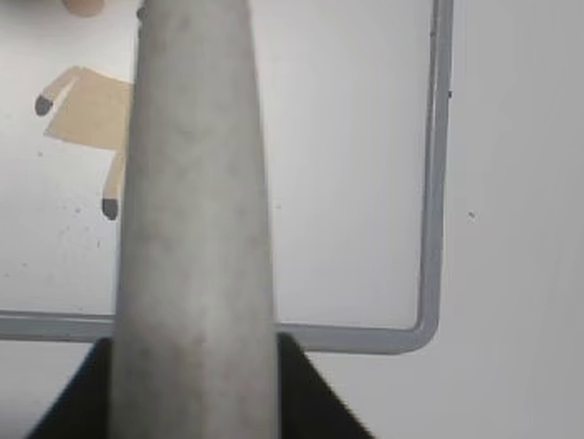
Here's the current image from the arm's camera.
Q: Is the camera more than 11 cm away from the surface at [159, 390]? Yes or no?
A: No.
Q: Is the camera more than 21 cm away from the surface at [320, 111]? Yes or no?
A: Yes.
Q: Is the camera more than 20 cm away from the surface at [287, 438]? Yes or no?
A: No.
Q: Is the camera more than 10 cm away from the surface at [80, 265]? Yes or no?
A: Yes.
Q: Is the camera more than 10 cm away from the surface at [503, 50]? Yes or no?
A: Yes.
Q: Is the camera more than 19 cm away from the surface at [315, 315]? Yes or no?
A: Yes.
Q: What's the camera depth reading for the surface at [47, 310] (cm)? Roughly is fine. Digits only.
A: 25
